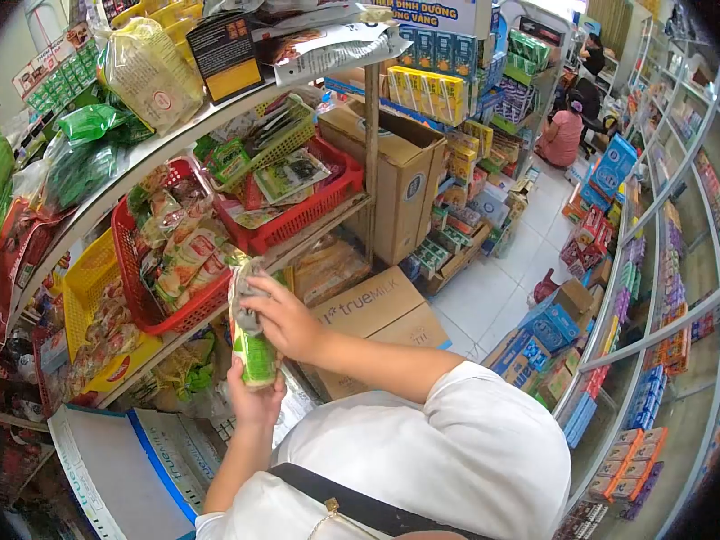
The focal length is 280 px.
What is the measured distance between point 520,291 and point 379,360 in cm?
161.3

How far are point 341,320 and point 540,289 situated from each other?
4.865 ft

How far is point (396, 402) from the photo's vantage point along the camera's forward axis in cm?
42.8

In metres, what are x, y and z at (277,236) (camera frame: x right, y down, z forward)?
(-0.179, -0.072, 0.580)

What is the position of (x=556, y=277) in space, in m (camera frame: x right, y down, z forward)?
(1.457, 0.076, 1.663)

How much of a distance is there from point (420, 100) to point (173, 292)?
701 millimetres

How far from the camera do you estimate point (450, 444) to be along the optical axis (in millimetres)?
191

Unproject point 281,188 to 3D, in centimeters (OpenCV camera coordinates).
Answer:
(-17.0, -17.7, 56.8)

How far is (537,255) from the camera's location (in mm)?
1720

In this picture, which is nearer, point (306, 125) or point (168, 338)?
point (168, 338)

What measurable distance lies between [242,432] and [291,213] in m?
0.430

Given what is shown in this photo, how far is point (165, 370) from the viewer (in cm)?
69.8

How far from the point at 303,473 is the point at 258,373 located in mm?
145

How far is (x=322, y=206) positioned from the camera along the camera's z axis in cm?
61.9

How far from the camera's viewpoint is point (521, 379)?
117.4cm

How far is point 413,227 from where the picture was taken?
84.3 centimetres

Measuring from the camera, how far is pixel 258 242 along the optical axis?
0.540m

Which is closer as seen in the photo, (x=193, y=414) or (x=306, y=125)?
(x=306, y=125)

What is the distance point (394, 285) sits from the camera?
2.937ft

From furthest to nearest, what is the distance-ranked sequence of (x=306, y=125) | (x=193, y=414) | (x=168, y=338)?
(x=193, y=414), (x=306, y=125), (x=168, y=338)

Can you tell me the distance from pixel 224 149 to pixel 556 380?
148.5 cm

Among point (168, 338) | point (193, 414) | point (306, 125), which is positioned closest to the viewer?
point (168, 338)
